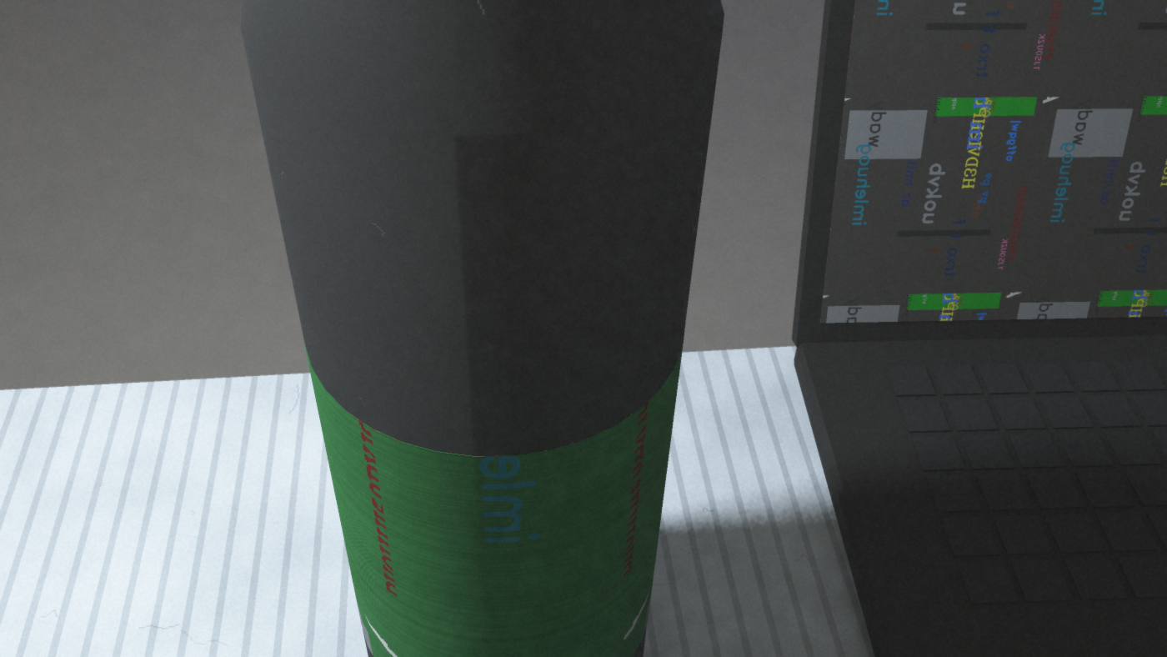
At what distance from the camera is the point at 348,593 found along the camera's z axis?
379 millimetres

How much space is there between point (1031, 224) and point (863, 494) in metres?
0.135

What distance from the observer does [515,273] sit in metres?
0.191

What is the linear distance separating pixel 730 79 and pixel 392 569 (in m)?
1.880

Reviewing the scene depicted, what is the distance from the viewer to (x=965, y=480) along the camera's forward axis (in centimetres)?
40.5

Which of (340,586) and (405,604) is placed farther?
(340,586)

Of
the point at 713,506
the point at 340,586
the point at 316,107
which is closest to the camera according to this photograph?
the point at 316,107

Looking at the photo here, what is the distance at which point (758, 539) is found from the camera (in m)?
0.400

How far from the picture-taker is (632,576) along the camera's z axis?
11.18 inches

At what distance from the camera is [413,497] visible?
238 millimetres

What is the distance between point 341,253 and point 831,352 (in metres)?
0.296

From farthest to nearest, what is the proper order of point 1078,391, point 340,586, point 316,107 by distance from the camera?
point 1078,391 → point 340,586 → point 316,107

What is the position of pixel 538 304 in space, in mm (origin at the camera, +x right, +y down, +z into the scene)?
(-8, -4, 198)

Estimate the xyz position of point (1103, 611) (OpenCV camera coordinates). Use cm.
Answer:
(17.4, 9.5, 36.7)

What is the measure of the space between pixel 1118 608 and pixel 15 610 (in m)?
0.370

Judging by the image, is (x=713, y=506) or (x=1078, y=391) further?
(x=1078, y=391)

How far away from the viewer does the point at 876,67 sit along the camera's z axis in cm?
41.0

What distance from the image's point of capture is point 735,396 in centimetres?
45.2

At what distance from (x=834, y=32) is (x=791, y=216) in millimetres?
1363

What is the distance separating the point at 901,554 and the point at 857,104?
0.547ft

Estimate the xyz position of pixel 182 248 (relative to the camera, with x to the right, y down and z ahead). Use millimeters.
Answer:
(-600, -119, 1642)

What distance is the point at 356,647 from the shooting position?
0.364 meters

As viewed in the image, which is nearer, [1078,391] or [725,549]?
[725,549]
